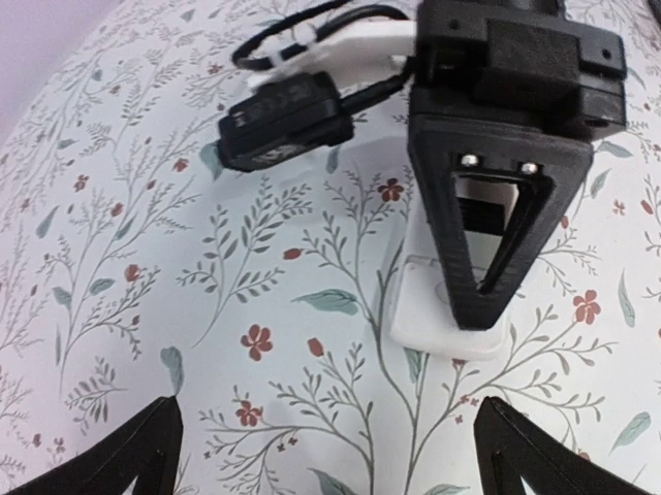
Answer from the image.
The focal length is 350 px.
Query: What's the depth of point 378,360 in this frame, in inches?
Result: 6.1
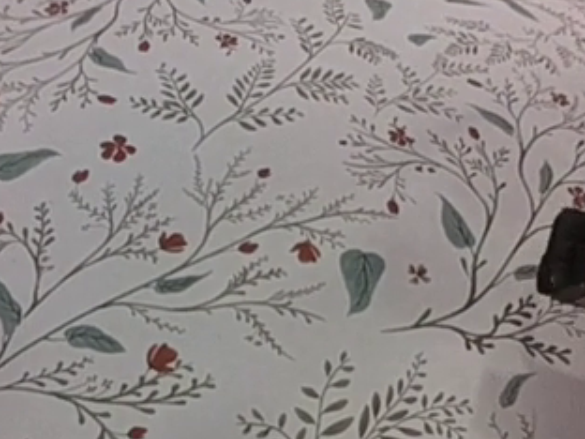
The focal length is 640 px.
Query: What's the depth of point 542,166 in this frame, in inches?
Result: 13.4
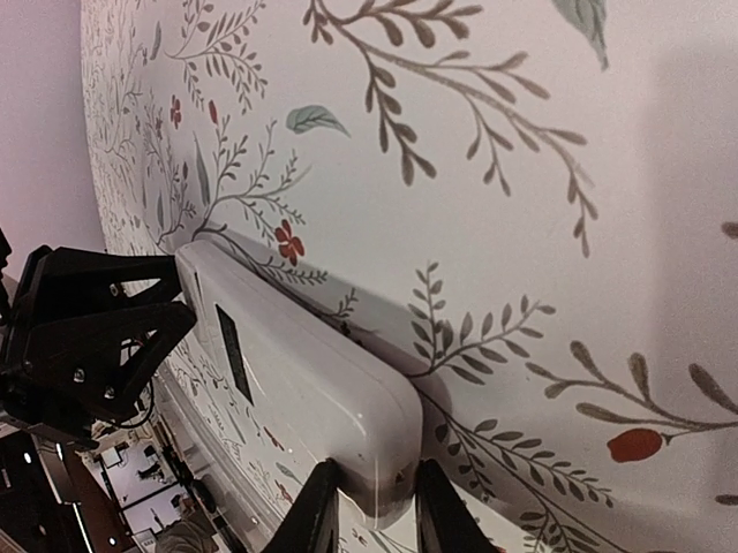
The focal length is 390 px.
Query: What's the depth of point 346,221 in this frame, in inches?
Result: 3.7
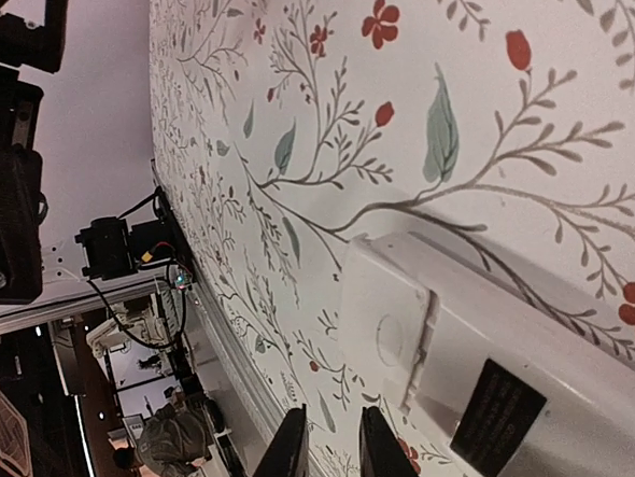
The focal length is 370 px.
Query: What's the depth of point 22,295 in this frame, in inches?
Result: 4.4
